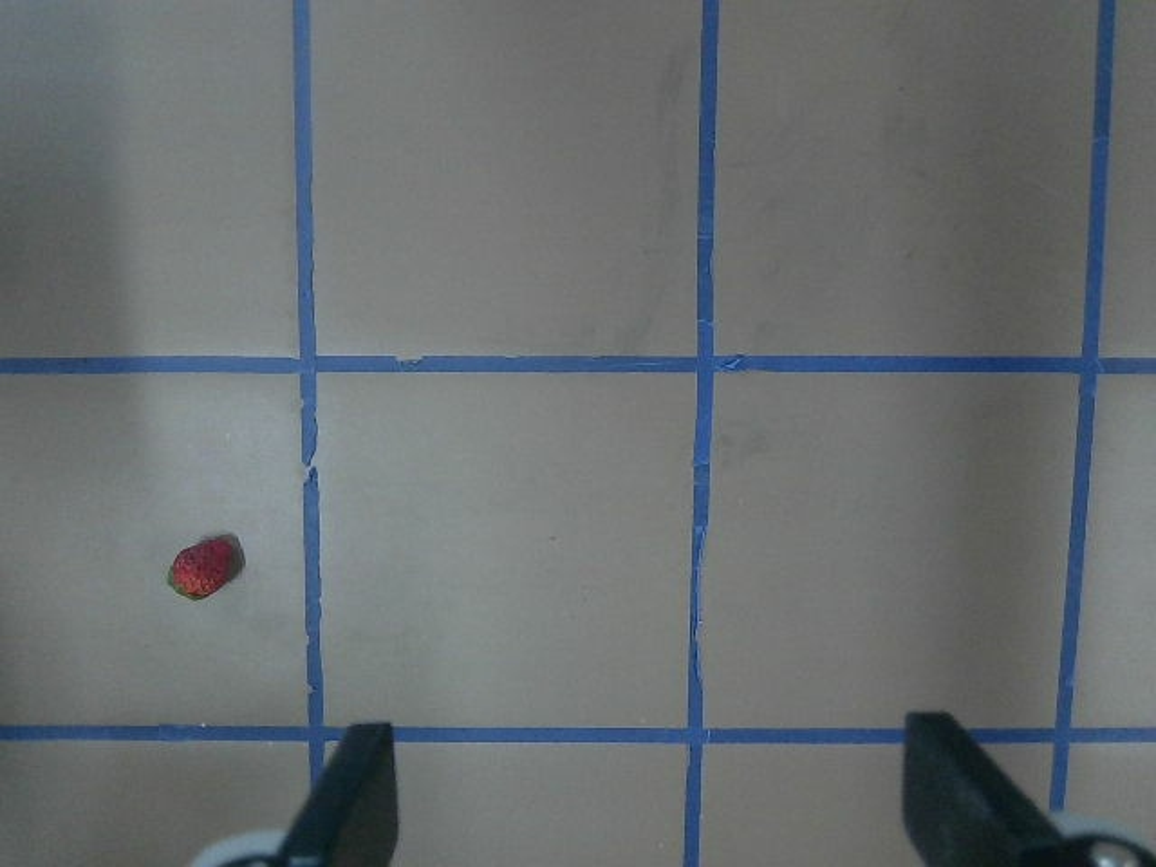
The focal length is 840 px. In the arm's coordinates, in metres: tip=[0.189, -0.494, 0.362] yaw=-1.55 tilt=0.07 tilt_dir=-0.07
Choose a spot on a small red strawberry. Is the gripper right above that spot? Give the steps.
Small red strawberry: at (210, 564)
Where the gripper would land: (603, 507)
Error right in the picture ~ -0.239 m
Error up in the picture ~ -0.026 m
Picture right, in the arm's axes = (cos(yaw), sin(yaw)) = (cos(-1.55), sin(-1.55)) = (0.021, -1.000)
Picture up, in the arm's axes = (-sin(yaw), cos(yaw)) = (1.000, 0.021)
Move = error right * picture right + error up * picture up = -0.239 * (0.021, -1.000) + (-0.026) * (1.000, 0.021) = (-0.031, 0.238) m
Target = tip + move = (0.189, -0.494) + (-0.031, 0.238) = (0.158, -0.256) m
Distance to move = sqrt((-0.031)**2 + 0.238**2) = 0.240 m
Lined up (within 0.02 m)? 0.240 >= 0.02, so no
